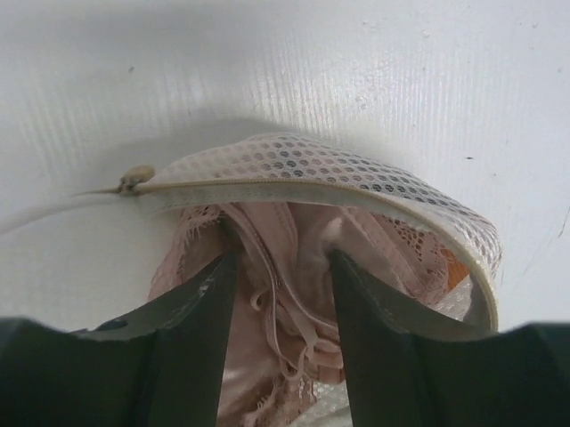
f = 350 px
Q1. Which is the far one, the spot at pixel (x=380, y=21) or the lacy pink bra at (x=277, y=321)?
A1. spot at pixel (x=380, y=21)

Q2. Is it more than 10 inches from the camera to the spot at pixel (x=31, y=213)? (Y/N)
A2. N

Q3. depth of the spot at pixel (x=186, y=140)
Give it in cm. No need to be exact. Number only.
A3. 20

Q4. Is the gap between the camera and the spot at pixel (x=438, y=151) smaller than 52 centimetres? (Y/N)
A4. Y

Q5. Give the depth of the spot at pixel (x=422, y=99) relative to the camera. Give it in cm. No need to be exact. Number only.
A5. 21

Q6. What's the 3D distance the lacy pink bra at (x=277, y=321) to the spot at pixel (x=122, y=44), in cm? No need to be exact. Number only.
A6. 16

